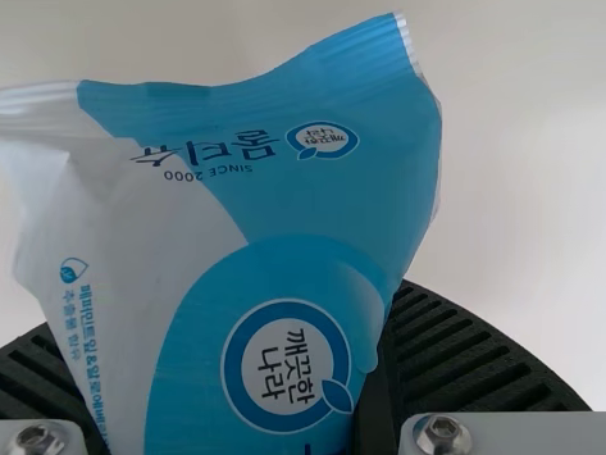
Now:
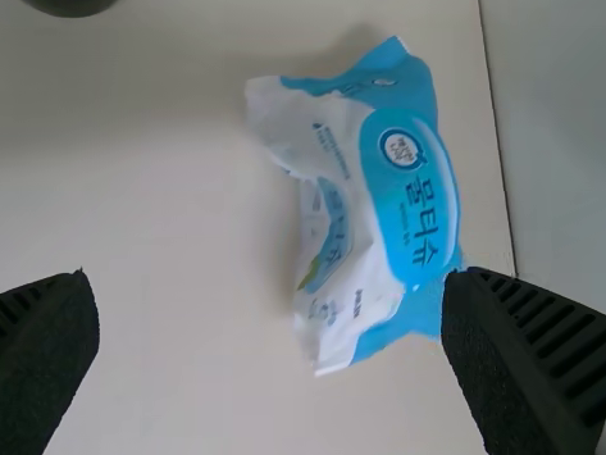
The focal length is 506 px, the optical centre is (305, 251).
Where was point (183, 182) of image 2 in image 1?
out of view
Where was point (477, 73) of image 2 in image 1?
out of view
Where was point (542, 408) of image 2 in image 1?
on the gripper
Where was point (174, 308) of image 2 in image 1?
out of view
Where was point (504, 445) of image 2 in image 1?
on the gripper
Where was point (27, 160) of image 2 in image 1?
out of view
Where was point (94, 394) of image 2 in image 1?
out of view
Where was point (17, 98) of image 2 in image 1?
out of view
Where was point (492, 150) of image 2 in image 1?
out of view
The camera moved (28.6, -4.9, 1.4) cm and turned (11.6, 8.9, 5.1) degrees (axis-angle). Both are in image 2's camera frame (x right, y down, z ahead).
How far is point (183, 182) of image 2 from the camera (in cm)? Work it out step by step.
Match in image 1: out of view, so can't triangulate
Estimated depth ~ 24.2 cm
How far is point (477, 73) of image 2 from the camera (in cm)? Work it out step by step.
Match in image 1: out of view, so can't triangulate
Estimated depth ~ 28.2 cm
